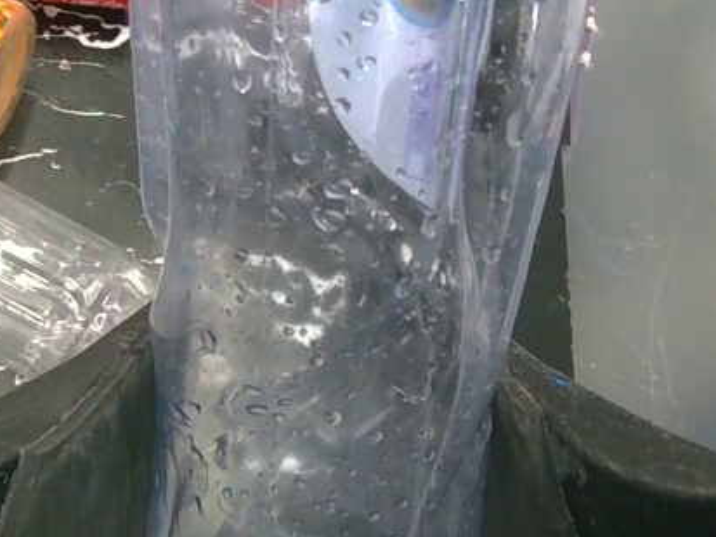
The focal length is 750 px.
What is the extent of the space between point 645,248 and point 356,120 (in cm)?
48.0

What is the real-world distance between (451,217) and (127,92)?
1.089ft

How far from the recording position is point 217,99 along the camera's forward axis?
0.080 m

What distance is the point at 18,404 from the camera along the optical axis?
0.300 ft

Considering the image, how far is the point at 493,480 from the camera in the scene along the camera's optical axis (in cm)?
10.6

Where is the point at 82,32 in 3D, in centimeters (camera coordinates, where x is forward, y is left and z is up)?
(37.6, 14.4, 12.3)

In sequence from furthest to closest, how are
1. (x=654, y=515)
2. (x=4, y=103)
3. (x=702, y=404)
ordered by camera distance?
(x=702, y=404)
(x=4, y=103)
(x=654, y=515)

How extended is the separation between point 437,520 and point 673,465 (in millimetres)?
35

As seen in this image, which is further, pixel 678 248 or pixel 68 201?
pixel 678 248

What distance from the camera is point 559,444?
0.081m

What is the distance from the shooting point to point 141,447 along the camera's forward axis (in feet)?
0.381

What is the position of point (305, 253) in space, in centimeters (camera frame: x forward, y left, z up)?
(8.3, 0.6, 0.2)

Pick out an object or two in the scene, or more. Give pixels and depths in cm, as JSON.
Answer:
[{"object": "bottle", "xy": [345, 239], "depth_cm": 8.2}]

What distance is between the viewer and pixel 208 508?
97 millimetres

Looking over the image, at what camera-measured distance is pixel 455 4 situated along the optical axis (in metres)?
0.075

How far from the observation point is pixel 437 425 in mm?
94

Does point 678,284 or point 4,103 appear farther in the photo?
point 678,284
